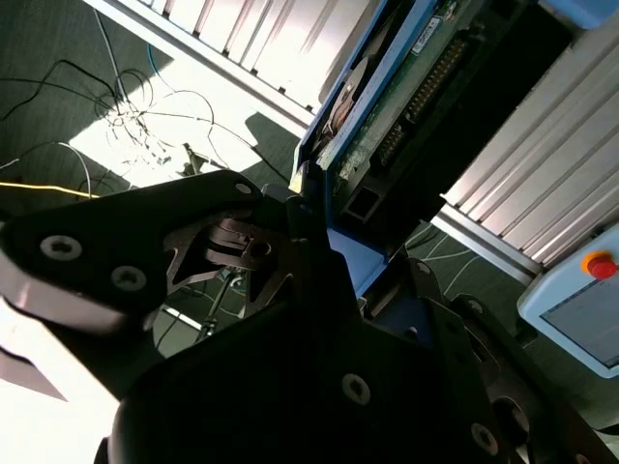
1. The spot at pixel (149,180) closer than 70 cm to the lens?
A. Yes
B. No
B
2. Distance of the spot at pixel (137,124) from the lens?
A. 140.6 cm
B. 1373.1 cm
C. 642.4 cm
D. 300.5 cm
A
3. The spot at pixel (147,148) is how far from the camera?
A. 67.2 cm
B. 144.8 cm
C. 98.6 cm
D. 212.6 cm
B
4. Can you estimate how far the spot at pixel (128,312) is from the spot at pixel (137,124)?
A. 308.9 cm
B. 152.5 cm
B
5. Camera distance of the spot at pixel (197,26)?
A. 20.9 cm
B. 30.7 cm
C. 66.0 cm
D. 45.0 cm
D
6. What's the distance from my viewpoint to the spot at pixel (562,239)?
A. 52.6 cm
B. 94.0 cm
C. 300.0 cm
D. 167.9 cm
A
